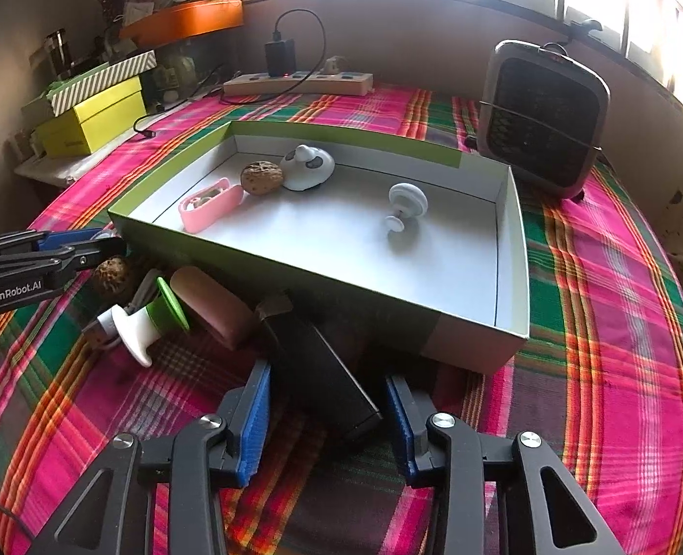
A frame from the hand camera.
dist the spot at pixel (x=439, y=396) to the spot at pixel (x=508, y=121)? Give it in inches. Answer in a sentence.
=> My estimate is 9 inches.
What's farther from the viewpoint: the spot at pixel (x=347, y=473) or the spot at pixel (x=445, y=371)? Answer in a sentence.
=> The spot at pixel (x=445, y=371), it's more distant.
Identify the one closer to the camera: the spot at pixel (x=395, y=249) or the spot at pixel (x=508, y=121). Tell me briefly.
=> The spot at pixel (x=395, y=249), it seems.
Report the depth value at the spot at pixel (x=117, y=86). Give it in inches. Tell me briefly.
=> Roughly 13 inches from the viewpoint.
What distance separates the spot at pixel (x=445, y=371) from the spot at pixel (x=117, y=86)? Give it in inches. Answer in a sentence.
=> That's roughly 24 inches.
